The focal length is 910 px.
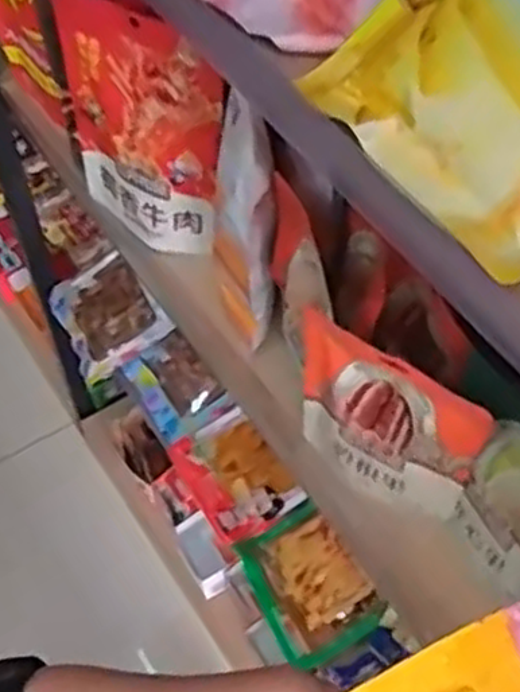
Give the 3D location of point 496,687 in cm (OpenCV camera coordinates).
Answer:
(7.4, 10.7, 28.2)

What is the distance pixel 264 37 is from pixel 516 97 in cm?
14.8

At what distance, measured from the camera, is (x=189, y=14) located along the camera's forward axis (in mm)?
665

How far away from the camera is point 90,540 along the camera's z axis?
159.9 cm

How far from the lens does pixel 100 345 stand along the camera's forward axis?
1.189 metres

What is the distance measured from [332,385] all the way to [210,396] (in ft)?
1.607

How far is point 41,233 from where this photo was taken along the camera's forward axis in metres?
1.273

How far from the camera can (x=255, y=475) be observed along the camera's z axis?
1072 millimetres

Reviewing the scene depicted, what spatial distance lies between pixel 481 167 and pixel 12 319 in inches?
52.97

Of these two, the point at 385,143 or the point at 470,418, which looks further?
the point at 470,418

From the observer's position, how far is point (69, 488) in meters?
1.603

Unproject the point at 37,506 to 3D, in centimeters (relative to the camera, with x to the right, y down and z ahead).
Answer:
(-39.7, 28.7, 159.6)

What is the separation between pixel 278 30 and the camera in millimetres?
482

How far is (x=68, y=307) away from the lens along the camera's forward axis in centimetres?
122.7

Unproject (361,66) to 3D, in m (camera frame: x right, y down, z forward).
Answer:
(0.049, -0.134, 0.454)

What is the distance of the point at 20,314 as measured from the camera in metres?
1.617

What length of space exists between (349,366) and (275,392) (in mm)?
187

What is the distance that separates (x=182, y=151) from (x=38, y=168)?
0.629 m

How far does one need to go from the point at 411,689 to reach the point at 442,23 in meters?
0.288
